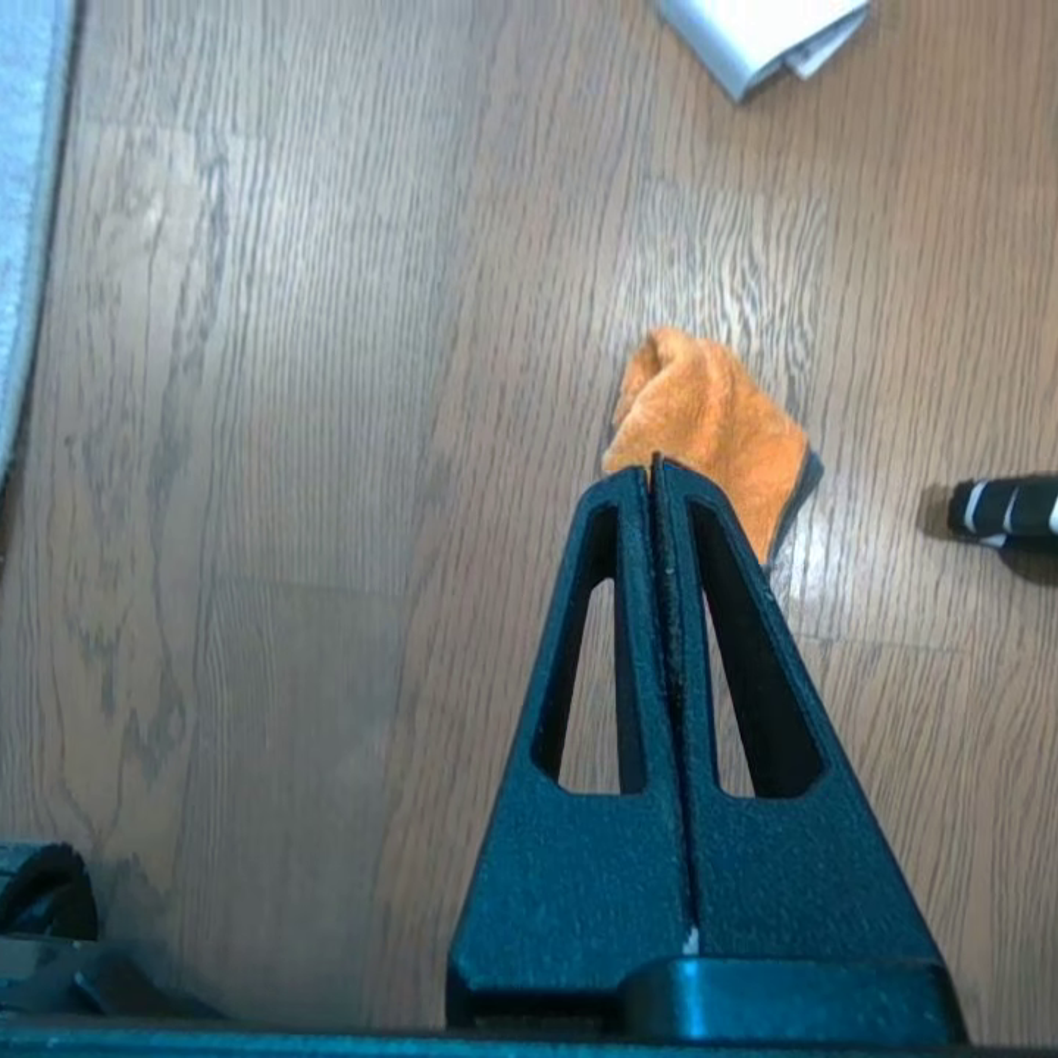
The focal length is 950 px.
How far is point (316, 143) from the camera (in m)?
0.63
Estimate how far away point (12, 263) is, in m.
0.62
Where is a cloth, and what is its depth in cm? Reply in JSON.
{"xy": [697, 413], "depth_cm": 57.9}
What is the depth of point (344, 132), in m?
0.63
